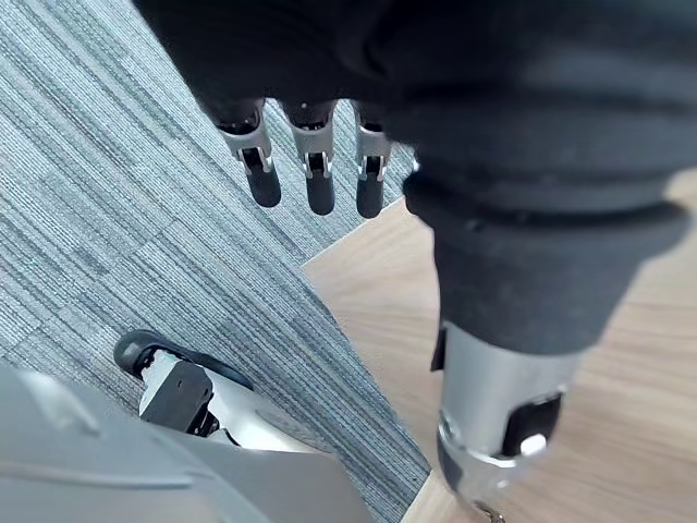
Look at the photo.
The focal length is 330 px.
The 3D distance between the spot at pixel (x=375, y=262) and the spot at pixel (x=540, y=368) comes to 0.227 meters.
From the viewpoint of this photo, the spot at pixel (x=375, y=262) is 0.283 meters away.
The straight-line distance between the spot at pixel (x=331, y=420) and the spot at pixel (x=406, y=333) is 0.294 meters.
